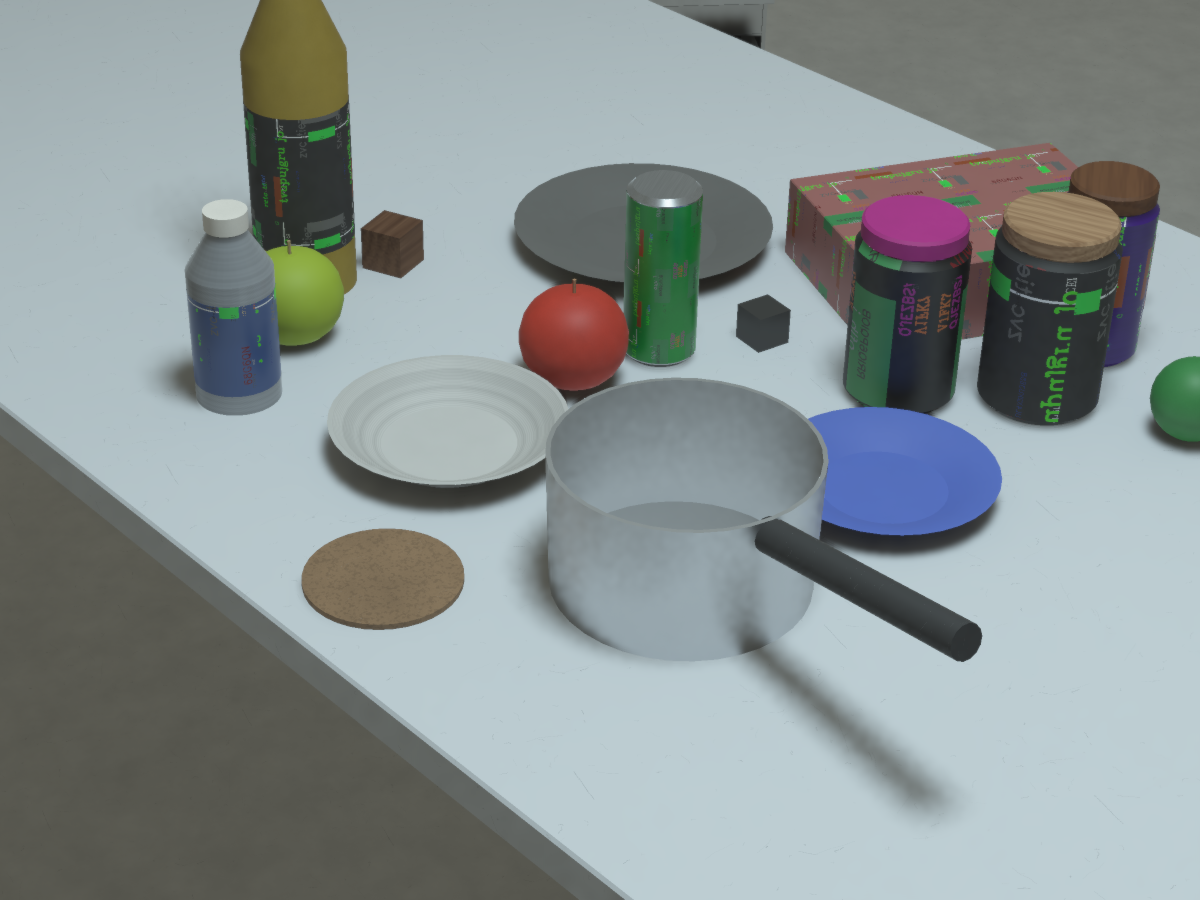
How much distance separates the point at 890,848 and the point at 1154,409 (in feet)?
1.52

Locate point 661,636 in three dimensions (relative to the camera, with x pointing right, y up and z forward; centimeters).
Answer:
(3.6, -11.0, 134.9)

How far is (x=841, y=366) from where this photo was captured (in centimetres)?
164.5

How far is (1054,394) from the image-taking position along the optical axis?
1563 millimetres

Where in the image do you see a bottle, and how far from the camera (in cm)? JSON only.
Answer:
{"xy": [233, 315], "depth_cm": 153.3}

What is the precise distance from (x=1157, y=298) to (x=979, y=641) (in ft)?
2.05

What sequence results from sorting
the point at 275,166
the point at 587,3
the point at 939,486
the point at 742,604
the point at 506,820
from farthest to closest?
the point at 587,3 → the point at 275,166 → the point at 939,486 → the point at 742,604 → the point at 506,820

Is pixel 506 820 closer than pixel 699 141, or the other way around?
pixel 506 820

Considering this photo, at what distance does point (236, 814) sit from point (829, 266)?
1031 mm

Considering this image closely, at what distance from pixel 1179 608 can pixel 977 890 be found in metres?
0.29

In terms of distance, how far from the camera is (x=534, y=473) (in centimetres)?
152.3

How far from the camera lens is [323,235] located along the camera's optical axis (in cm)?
168.1

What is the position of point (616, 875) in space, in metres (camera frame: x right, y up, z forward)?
(0.009, -0.224, 1.206)

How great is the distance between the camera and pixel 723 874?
1208 mm

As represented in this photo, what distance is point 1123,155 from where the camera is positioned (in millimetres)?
3774

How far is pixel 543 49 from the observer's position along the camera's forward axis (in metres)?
2.11

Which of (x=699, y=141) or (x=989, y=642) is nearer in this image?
(x=989, y=642)

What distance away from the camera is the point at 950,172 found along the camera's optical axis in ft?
5.80
